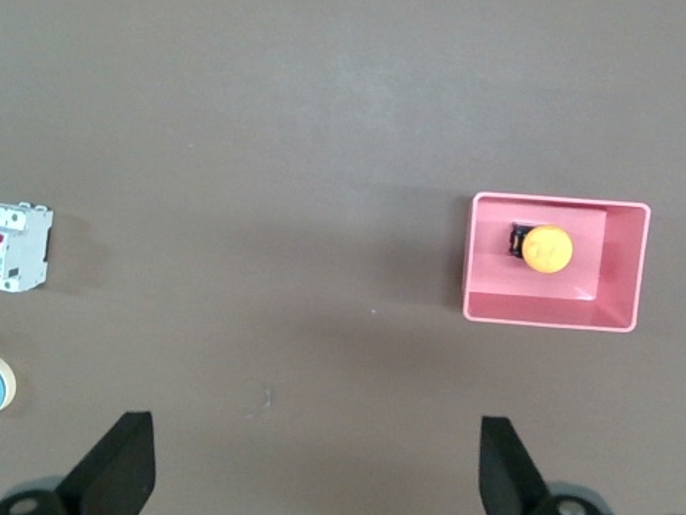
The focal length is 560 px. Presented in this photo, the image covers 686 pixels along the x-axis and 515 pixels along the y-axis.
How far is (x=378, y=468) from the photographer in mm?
576

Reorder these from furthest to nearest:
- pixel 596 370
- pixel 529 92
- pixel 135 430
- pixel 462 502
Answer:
pixel 462 502
pixel 596 370
pixel 529 92
pixel 135 430

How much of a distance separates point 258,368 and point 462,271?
0.225 metres

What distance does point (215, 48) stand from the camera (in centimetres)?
51.5

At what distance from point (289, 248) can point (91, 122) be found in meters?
0.227

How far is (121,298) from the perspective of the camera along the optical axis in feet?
1.858

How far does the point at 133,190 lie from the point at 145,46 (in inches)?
5.42

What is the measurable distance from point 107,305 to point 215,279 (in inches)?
4.54

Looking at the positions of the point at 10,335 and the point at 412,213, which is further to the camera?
the point at 10,335

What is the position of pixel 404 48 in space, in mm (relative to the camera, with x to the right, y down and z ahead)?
(57, -193, 502)

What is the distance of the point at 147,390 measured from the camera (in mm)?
581

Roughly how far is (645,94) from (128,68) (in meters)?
0.483

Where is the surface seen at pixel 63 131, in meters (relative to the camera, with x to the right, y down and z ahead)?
(-0.271, -0.123, 0.540)

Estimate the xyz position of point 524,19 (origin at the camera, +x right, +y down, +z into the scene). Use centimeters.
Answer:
(16.5, -21.6, 48.9)

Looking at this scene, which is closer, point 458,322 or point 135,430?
point 135,430

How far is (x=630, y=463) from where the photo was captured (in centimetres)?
55.4

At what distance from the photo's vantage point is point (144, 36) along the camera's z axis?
0.518m

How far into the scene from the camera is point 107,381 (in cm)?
58.3

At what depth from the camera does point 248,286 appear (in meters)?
0.554

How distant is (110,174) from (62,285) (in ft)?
0.409

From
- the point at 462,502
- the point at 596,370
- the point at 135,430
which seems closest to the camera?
the point at 135,430

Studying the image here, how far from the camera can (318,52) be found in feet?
1.668

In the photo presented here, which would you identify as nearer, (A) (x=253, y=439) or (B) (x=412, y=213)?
(B) (x=412, y=213)
